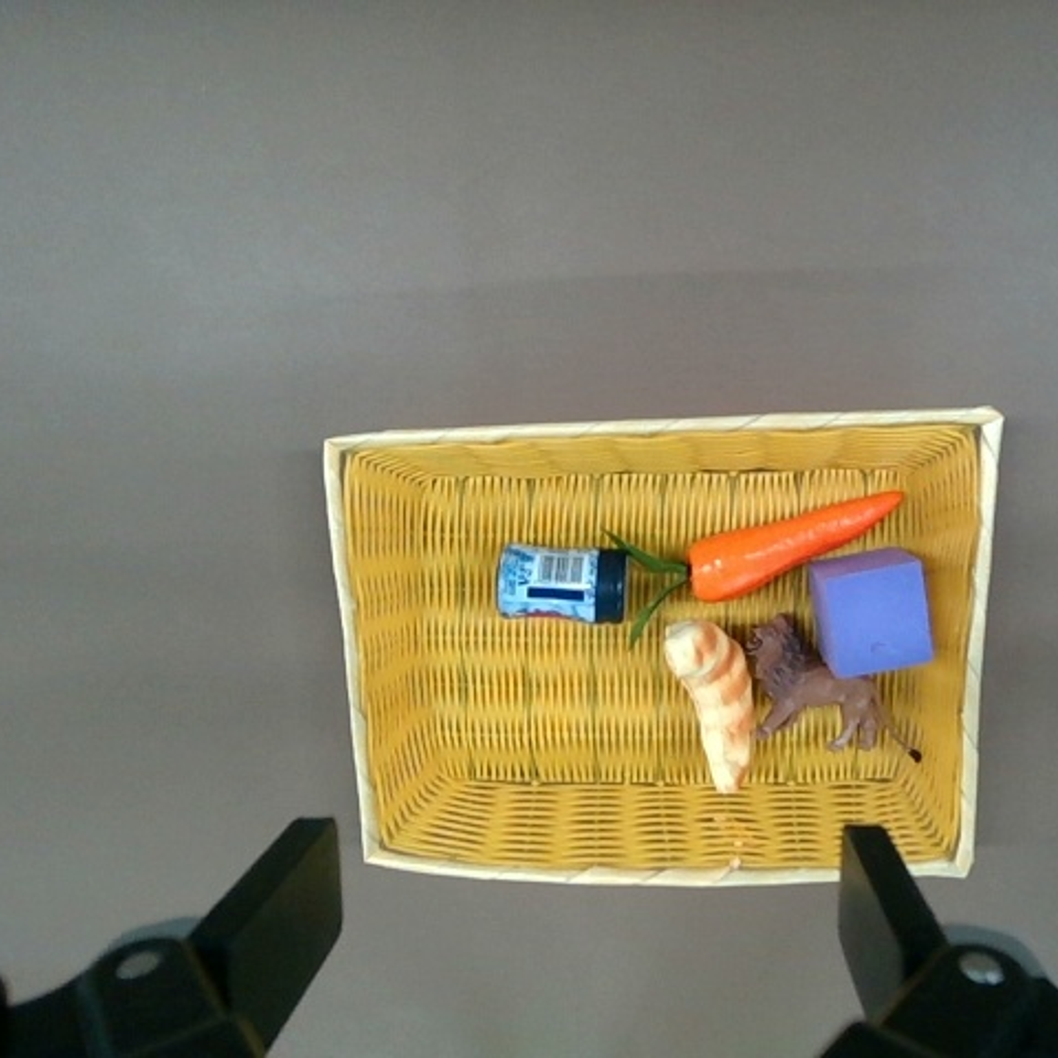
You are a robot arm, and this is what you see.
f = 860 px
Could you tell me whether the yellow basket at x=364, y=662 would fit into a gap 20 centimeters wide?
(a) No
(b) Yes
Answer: a
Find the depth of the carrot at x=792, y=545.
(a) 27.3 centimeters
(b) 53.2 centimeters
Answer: b
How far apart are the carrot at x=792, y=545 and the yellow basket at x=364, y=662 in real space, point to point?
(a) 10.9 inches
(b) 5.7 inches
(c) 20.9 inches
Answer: a
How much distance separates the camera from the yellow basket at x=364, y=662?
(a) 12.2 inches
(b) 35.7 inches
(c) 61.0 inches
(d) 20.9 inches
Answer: d
